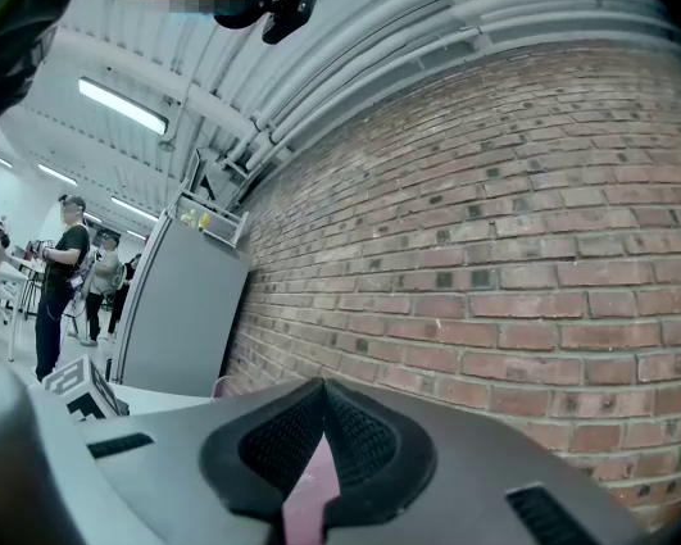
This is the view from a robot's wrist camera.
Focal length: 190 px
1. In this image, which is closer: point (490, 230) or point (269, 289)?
point (490, 230)
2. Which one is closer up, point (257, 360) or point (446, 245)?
point (446, 245)
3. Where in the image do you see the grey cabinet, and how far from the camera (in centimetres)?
(175, 313), 72.6 centimeters
